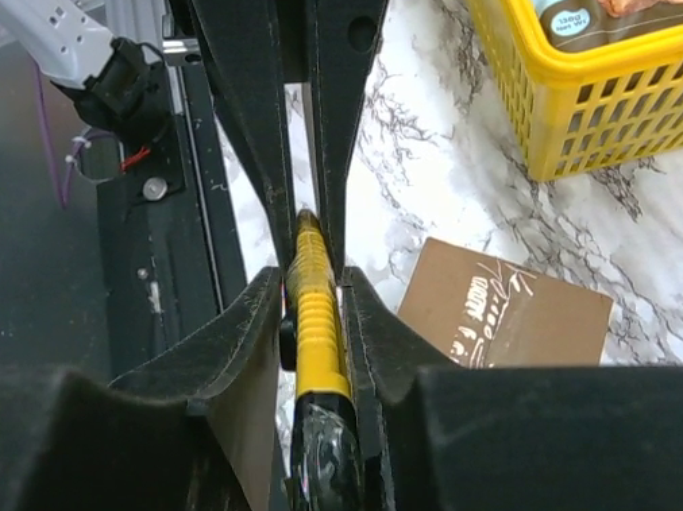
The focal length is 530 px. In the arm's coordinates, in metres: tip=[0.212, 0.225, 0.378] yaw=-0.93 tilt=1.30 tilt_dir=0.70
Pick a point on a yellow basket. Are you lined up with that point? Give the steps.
Yellow basket: pixel (674, 88)
Where the gripper would land, going straight down: (312, 279)
Error right in the picture ≈ 0.207 m
Error up in the picture ≈ 0.182 m
Picture right, in the arm's axes = (cos(yaw), sin(yaw)) = (cos(-0.93), sin(-0.93)) = (0.598, -0.802)
Picture up, in the arm's axes = (-sin(yaw), cos(yaw)) = (0.802, 0.598)
Move = error right × picture right + error up × picture up = 0.207 × (0.598, -0.802) + 0.182 × (0.802, 0.598) = (0.270, -0.057) m
New position = tip + move = (0.212, 0.225) + (0.270, -0.057) = (0.482, 0.168) m
Length of the move = √(0.270² + (-0.057)²) = 0.276 m
Lined up (within 0.02 m)? 0.276 ≥ 0.02, so no
